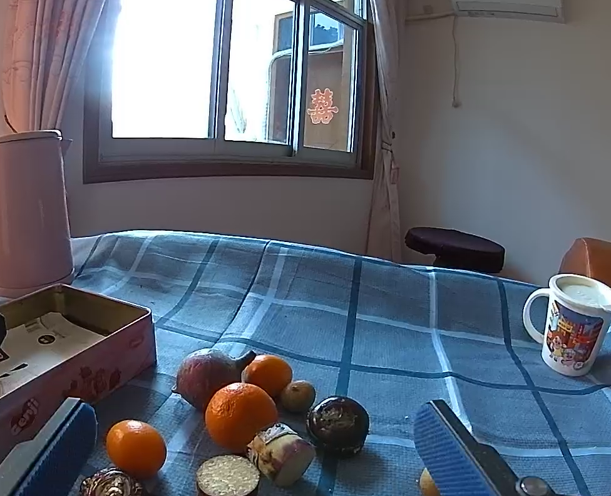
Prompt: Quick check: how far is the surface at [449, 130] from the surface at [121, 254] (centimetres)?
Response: Looks like 241.8 centimetres.

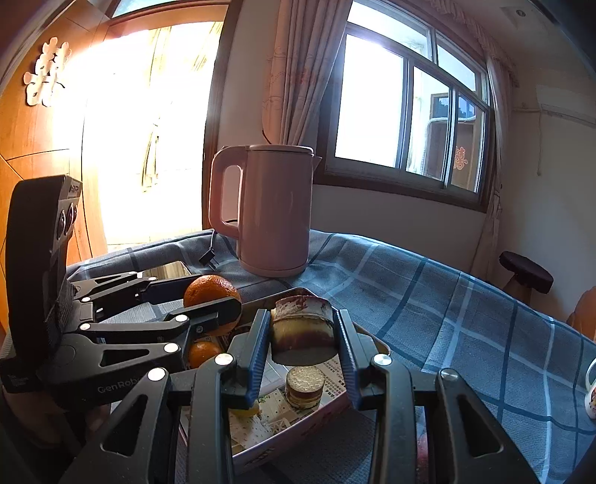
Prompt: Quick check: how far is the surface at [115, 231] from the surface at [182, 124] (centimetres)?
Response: Looks like 124.7 centimetres.

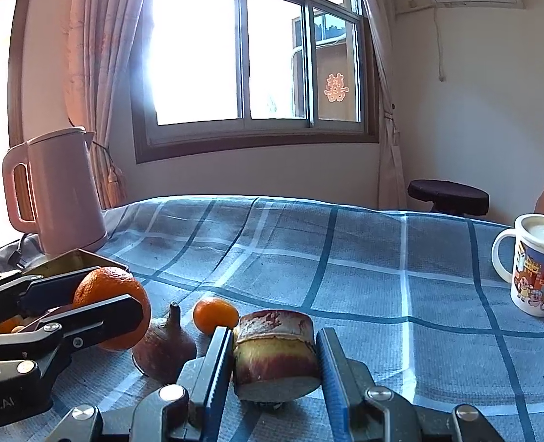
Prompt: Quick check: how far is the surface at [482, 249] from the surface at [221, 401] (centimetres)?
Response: Looks like 39.6 centimetres.

